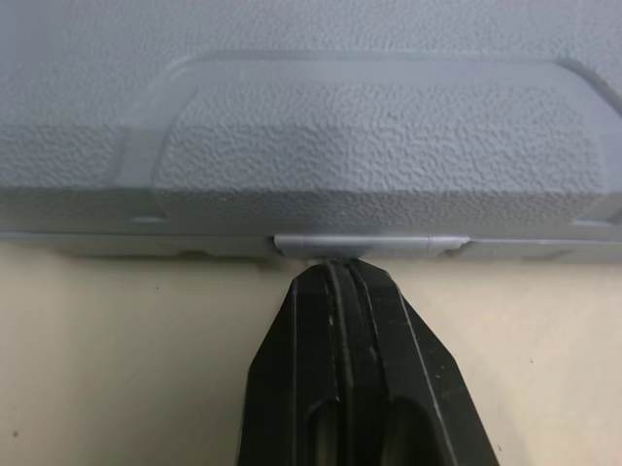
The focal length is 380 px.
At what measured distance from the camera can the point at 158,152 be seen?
2.45 inches

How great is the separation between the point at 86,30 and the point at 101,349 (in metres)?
0.077

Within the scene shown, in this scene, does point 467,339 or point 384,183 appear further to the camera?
point 467,339

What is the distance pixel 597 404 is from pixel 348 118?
102 mm

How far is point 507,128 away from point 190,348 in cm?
8.9

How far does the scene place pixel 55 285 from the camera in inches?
4.28

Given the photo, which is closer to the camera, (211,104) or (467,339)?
(211,104)

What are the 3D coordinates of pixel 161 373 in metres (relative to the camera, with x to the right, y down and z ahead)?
(-0.039, 0.037, 0.100)

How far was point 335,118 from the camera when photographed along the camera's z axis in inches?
2.48

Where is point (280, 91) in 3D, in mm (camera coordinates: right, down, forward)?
(-5, -24, 64)

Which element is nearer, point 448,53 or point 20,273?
point 448,53

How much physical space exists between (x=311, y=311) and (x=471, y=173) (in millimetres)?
35

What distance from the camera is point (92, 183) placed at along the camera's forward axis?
0.205 ft

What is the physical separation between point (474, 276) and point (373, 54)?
0.071m

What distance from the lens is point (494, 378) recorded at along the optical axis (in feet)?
0.337

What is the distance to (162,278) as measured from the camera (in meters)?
0.108

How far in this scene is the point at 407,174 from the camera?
61 mm

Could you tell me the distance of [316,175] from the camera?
6.2 centimetres

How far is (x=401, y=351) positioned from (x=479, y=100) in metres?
0.043

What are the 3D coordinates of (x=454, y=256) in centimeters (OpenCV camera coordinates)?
(3.5, 0.6, 9.3)

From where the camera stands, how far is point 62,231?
0.082 m
